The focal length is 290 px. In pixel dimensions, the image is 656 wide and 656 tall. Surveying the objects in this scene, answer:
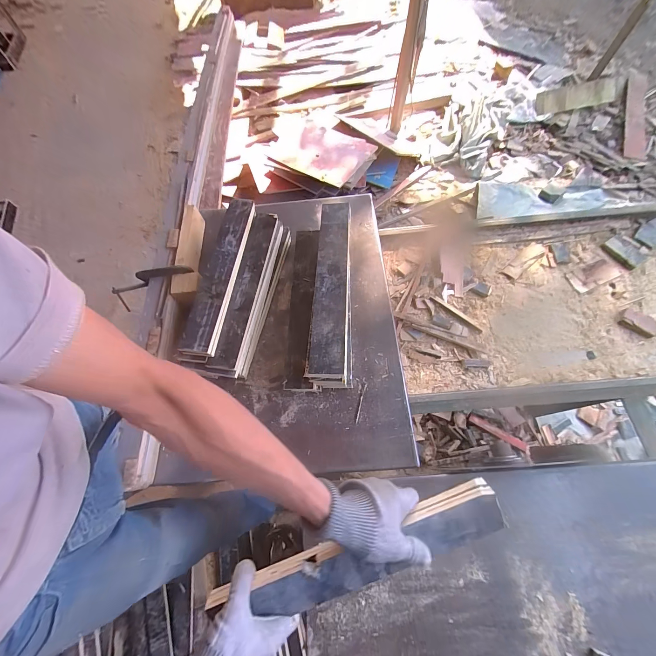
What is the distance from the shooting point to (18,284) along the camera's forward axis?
177 mm

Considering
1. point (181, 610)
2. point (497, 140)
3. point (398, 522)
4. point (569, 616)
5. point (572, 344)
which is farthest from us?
point (497, 140)

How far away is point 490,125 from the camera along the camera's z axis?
1910mm

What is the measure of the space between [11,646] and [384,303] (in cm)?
74.0

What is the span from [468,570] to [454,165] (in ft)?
6.601

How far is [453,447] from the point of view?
1.007 meters

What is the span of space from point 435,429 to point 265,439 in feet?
2.912

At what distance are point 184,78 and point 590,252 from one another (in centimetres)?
250.3

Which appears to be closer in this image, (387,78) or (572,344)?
(572,344)

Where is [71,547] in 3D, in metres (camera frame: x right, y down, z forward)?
(-0.330, 0.282, 0.376)

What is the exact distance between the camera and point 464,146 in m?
1.784

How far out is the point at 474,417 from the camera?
103.8 cm

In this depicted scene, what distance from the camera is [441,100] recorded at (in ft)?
6.578

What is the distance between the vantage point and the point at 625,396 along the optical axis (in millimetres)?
663

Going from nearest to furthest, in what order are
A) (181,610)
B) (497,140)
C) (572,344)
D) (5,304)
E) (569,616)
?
1. (5,304)
2. (569,616)
3. (572,344)
4. (181,610)
5. (497,140)

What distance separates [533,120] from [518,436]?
7.269 feet

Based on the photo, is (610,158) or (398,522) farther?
(610,158)

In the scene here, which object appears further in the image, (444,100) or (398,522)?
(444,100)

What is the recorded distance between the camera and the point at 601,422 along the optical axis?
1.080 meters

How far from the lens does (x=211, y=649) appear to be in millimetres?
324

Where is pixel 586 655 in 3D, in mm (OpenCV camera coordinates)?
(383, 485, 433)

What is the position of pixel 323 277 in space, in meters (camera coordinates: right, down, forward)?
(-0.009, -0.101, 0.589)

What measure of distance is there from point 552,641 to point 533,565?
0.302 ft
